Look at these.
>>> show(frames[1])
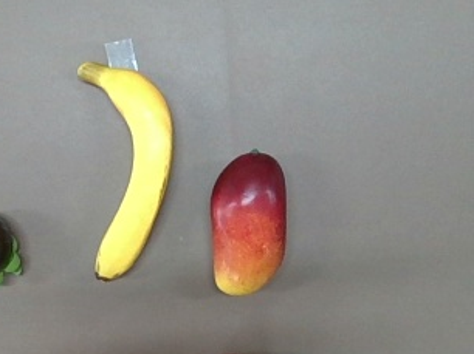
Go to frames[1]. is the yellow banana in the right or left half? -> left
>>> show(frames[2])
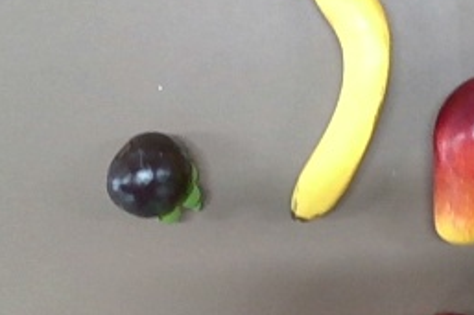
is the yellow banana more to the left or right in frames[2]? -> right
